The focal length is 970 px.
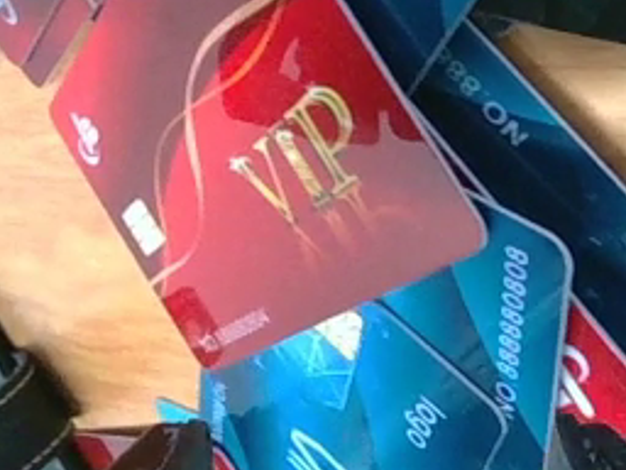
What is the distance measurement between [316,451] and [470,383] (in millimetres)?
49

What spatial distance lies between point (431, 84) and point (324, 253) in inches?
1.22

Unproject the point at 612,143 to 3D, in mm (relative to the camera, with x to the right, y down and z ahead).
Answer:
(30, -9, 93)

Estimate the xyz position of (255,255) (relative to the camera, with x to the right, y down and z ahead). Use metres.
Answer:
(-0.008, 0.003, 0.139)

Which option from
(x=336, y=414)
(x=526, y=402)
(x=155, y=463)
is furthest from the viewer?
(x=336, y=414)

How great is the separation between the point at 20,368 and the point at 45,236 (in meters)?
0.051

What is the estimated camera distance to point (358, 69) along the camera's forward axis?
10.1 cm

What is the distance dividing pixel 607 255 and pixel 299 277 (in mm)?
47

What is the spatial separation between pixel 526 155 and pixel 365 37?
0.068 feet

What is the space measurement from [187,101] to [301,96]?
27 millimetres

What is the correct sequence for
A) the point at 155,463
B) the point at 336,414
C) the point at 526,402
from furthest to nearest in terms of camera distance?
the point at 336,414, the point at 526,402, the point at 155,463

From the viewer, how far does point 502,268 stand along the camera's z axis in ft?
0.336

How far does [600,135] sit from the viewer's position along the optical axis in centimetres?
9.4

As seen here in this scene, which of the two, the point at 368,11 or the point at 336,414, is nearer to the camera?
the point at 368,11

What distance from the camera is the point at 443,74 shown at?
10.1cm

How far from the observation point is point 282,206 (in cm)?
12.7

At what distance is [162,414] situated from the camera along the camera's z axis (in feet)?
0.694

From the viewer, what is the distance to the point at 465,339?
0.113m

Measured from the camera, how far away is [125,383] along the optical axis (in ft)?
0.714

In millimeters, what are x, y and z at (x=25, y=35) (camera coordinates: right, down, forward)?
(-48, -33, 160)

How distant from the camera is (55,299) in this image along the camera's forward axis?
219 mm
